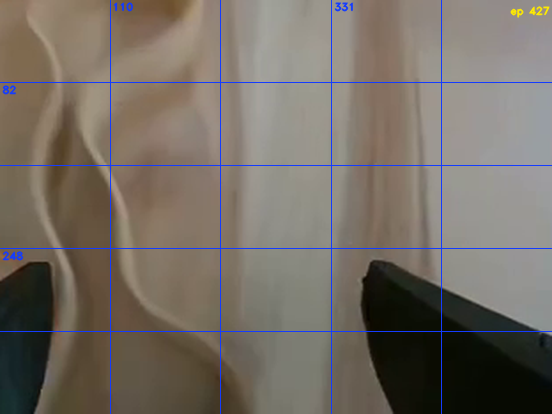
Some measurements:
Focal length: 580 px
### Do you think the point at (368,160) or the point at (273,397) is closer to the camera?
The point at (273,397).

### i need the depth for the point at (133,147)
13.9 cm.

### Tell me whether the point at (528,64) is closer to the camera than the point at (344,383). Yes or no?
No.

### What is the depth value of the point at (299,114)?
15.0 cm.

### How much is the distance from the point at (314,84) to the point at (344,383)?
7.6 cm.

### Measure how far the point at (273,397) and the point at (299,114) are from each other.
7.0 cm.

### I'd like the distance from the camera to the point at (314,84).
15.5 cm.

